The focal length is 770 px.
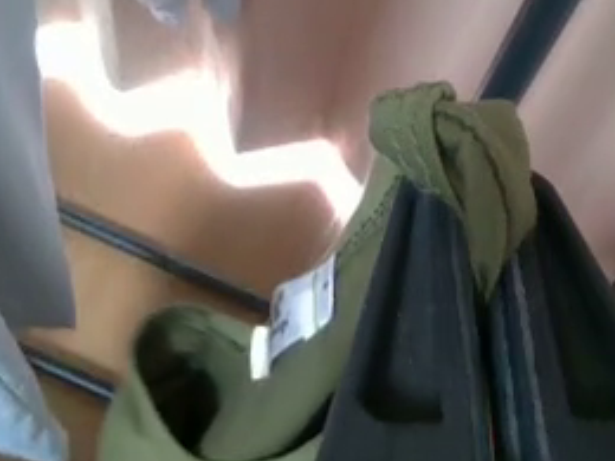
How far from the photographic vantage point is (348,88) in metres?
0.912

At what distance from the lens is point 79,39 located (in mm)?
986

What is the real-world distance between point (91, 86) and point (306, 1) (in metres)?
0.325

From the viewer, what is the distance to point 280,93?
0.936 meters

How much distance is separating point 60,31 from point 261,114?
263 millimetres

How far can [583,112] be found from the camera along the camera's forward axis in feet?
2.524

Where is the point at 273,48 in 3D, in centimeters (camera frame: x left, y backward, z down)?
(3.5, -87.1, -20.4)

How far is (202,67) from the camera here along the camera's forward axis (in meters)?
0.957

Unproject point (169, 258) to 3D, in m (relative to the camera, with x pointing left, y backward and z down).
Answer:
(0.152, -0.909, 0.031)

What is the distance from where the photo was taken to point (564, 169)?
849 millimetres

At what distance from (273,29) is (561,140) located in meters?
0.336

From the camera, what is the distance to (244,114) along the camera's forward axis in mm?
958

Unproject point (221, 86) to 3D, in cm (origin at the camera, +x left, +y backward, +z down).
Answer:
(9.9, -95.1, -17.5)

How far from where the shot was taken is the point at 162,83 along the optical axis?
0.985 metres

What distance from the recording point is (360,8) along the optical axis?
79.3cm
